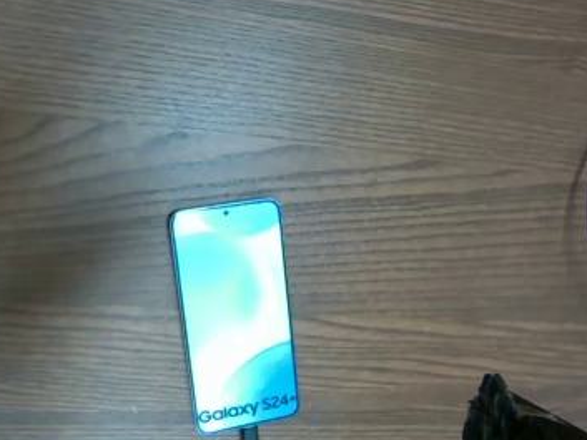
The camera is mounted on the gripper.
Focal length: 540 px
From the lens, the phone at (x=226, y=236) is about 361 millimeters away.
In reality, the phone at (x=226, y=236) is 74 millimeters wide.
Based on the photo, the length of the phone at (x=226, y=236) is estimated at 159 millimeters.
